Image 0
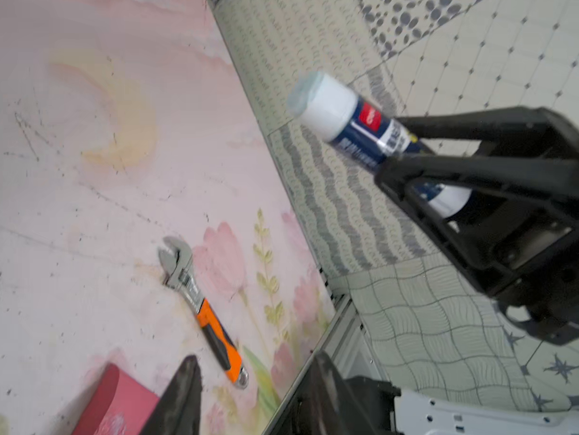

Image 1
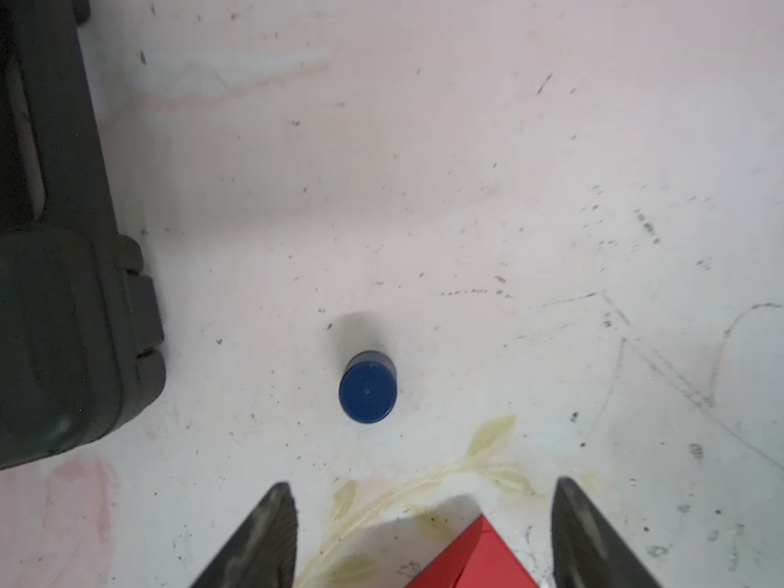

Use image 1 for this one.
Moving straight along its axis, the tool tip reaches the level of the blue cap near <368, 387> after 3.1in.
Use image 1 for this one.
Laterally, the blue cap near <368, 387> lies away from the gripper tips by 0.9in to the left.
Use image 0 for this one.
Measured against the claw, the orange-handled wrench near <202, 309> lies left.
